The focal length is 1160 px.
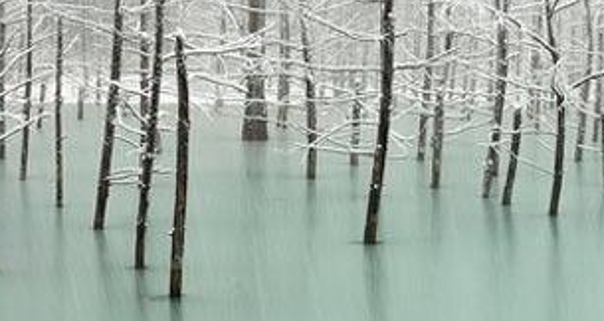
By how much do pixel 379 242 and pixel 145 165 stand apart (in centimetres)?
718

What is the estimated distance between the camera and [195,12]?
196 feet

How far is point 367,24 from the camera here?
65344 millimetres

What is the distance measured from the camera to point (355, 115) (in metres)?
39.6

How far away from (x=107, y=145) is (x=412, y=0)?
39.9m

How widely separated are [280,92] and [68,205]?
13669 millimetres

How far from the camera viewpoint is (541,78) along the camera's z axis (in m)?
28.2

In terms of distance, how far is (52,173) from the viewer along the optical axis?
117 feet

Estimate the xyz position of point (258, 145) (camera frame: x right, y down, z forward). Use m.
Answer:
(-1.67, -0.58, 44.90)

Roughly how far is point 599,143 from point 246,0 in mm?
15098

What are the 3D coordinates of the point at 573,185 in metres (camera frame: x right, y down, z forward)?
(8.35, 0.77, 35.31)

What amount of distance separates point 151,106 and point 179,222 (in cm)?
226

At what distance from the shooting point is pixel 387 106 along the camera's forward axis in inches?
862

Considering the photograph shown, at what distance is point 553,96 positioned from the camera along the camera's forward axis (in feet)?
86.1

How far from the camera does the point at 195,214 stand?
29525 millimetres

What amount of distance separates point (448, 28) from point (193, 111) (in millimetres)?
32959

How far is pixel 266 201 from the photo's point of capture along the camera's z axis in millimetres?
31988

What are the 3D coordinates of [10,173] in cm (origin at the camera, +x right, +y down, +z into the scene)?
(-867, 37, 3533)
